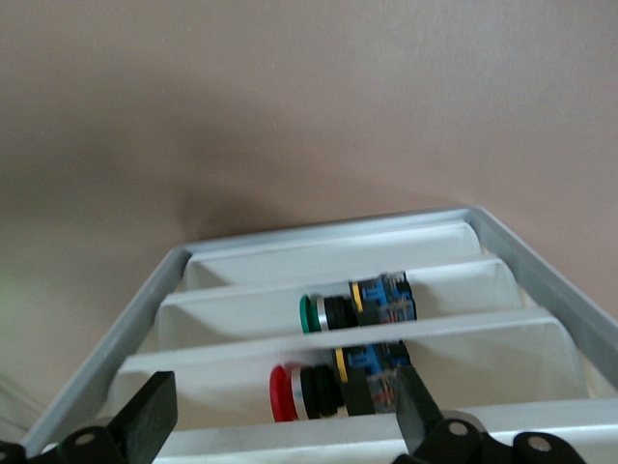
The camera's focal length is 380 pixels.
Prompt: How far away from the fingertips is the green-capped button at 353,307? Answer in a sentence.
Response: The distance from the fingertips to the green-capped button at 353,307 is 0.094 m.

